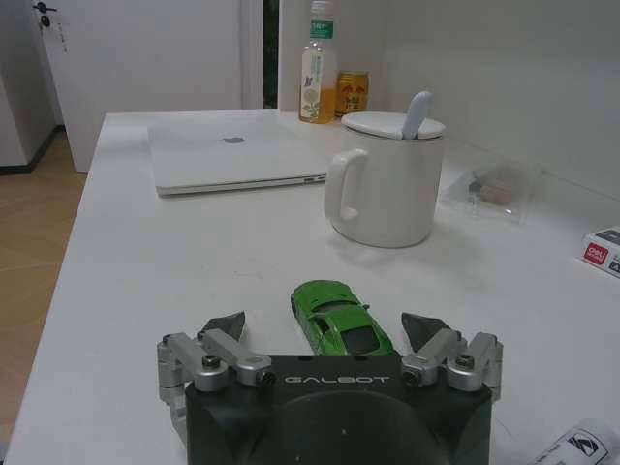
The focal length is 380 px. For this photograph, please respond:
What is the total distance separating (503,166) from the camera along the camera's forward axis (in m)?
0.492

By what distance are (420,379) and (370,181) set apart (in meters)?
0.194

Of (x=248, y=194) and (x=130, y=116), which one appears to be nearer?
(x=248, y=194)

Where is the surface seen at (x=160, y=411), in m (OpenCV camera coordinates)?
(-0.067, 0.081, 0.172)

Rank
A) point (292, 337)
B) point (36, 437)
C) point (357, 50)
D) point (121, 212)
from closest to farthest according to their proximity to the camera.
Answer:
point (36, 437) → point (292, 337) → point (121, 212) → point (357, 50)

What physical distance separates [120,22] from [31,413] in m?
2.321

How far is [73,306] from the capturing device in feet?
0.754

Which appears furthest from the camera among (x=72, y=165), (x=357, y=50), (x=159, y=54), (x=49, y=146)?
(x=49, y=146)

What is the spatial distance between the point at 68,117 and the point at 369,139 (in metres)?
2.523

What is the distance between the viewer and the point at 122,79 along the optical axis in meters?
2.109

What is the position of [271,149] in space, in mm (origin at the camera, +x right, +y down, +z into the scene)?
(-46, -115, 509)

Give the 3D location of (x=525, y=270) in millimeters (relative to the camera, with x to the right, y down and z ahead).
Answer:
(173, 28, 296)

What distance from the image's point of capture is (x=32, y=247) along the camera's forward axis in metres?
1.634

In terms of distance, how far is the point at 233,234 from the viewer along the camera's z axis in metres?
0.321

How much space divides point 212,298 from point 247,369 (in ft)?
0.441

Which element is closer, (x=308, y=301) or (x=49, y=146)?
(x=308, y=301)

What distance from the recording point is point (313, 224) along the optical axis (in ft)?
1.136

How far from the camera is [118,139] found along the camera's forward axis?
554 millimetres

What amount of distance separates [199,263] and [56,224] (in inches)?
75.21

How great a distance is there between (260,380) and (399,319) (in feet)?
0.467

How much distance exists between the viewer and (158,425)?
0.166 metres

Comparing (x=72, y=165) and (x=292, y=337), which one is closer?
(x=292, y=337)

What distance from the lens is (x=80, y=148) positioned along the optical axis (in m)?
2.345
